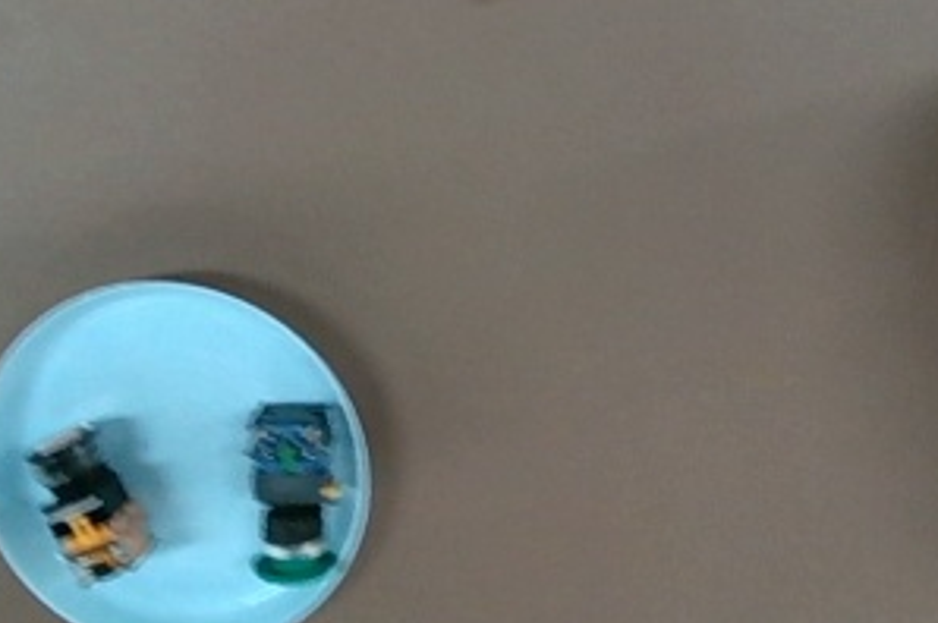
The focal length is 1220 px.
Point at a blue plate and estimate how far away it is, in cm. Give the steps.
Position in the image: (165, 363)
Edges: (30, 328), (311, 608)
Apparent size = √((311 - 30)² + (608 - 328)²) = 397 px
Actual size ≈ 18.4 cm
Distance from the camera = focal length × actual size / apparent size = 1220 × 18.4 / 397 = 56.5 cm
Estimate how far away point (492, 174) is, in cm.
54.9
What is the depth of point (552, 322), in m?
0.560
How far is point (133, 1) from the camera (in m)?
0.544
